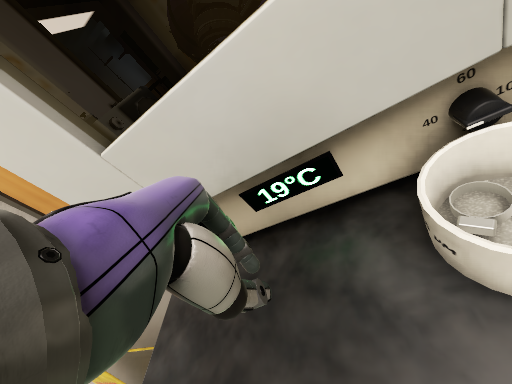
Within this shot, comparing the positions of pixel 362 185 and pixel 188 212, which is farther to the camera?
pixel 362 185

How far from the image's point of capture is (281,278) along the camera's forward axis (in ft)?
0.865

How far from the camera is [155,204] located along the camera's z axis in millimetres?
83

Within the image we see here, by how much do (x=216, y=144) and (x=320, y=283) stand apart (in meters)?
0.178

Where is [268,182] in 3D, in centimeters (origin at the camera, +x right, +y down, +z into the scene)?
(1.4, -1.1, 25.2)

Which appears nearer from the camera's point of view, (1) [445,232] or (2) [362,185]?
(1) [445,232]

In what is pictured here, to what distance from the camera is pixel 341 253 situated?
0.239 m

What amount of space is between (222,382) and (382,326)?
6.76 inches

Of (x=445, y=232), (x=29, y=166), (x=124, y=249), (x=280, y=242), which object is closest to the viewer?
(x=124, y=249)

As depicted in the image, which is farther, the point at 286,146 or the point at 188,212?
the point at 286,146

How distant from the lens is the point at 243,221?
30.9cm

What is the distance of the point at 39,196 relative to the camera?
1.008 m

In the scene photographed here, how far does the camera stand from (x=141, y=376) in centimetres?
130.2

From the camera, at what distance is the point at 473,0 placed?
11.0 cm

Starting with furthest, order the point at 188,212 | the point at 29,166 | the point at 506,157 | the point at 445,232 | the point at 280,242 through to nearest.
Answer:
1. the point at 280,242
2. the point at 29,166
3. the point at 506,157
4. the point at 445,232
5. the point at 188,212

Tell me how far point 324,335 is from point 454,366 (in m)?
0.090

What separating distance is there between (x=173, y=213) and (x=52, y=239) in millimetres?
40

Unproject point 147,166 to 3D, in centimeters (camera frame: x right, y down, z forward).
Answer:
(-10.0, -2.4, 20.1)

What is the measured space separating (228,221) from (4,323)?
132 mm

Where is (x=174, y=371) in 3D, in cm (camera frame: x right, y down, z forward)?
(-10.1, 22.3, 27.1)

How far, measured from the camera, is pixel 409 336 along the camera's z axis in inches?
6.53

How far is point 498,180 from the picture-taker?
7.59 inches

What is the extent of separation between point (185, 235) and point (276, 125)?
111 millimetres
